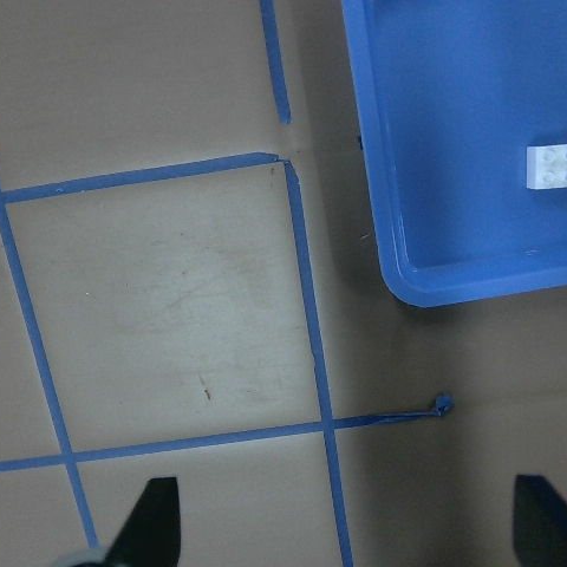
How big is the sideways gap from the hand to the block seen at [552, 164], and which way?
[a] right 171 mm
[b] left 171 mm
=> [a]
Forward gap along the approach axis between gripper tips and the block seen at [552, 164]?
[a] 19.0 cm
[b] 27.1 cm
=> [b]
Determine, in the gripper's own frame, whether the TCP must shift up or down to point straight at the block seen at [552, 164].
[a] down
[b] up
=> [b]
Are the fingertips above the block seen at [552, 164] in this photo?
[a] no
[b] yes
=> [a]
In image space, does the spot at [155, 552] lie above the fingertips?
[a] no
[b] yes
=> [a]
